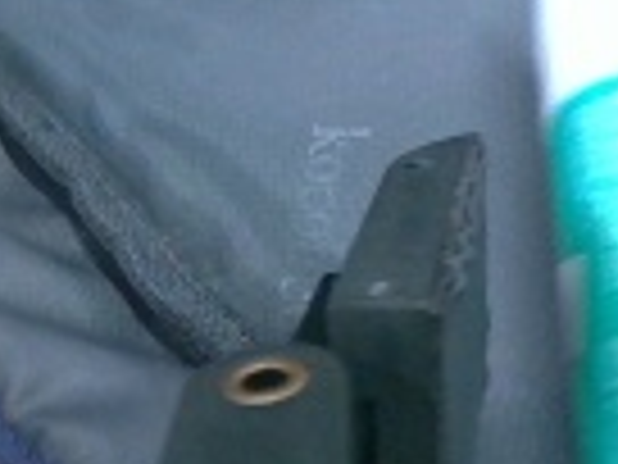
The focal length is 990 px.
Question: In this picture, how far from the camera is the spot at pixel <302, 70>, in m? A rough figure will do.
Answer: 0.16 metres

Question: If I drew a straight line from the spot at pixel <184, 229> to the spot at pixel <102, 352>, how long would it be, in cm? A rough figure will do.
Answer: 2 centimetres

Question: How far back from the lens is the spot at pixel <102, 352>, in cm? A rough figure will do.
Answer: 13 centimetres

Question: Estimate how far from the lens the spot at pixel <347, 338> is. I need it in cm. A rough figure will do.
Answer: 7 centimetres

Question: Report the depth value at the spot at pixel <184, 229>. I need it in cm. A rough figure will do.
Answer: 15 centimetres

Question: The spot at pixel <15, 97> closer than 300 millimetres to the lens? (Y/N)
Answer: Y

